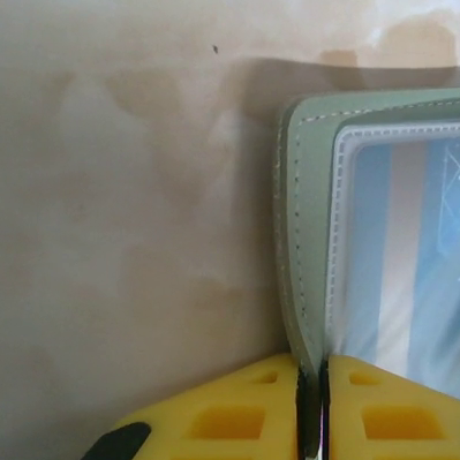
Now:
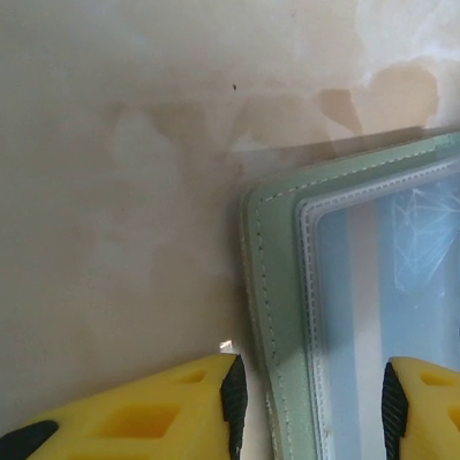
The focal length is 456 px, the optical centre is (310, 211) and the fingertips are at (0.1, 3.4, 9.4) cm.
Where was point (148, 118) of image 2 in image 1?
[105, 90]
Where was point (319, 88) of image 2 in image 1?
[320, 49]
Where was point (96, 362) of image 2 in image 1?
[63, 391]
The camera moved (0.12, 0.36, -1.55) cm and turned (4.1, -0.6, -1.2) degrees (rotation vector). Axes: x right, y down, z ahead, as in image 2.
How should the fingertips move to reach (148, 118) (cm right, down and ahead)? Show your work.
Match in image 1: (105, 90)
Lens distortion: small
Without the rotation = (105, 90) rotated by (-4.1, 0.6, 1.2) degrees = (116, 121)
Disparity in x = 116 - 148 = -32 px
Pixels from centre = 116 - 310 = -194 px
Depth = (focal length * move right - pixels from centre * move ahead) / disparity = (456 * 0.12 - (-194) * (-1.55)) / (-32) = (54.72 - 300.7) / (-32) = -245.98 / (-32) = 7.7 cm
Right of the camera = (x - centre x) * depth / focal length = (148 - 310) * 7.7 / 456 = -2.7 cm
Down from the camera = (y - centre y) * depth / focal length = (118 - 211) * 7.7 / 456 = -1.6 cm
Offset = (right, down, depth) - fingertips = (-2.7, -1.6, 7.7) - (0.1, 3.4, 9.4) = (-2.8, -5.0, -1.7) cm
Between the fingers? no
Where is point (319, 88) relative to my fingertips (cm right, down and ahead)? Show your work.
Match in image 1: (320, 49)
Lens distortion: small
Without the rotation = (320, 49) rotated by (-4.1, 0.6, 1.2) degrees = (327, 85)
Disparity in x = 327 - 319 = 8 px, too small to triangulate
Depth: about 9.7 cm
Right of the camera = (x - centre x) * depth / focal length = (319 - 310) * 9.7 / 456 = 0.2 cm
Down from the camera = (y - centre y) * depth / focal length = (88 - 211) * 9.7 / 456 = -2.6 cm
Offset = (right, down, depth) - fingertips = (0.2, -2.6, 9.7) - (0.1, 3.4, 9.4) = (0.1, -6.0, 0.3) cm
Between the fingers? no
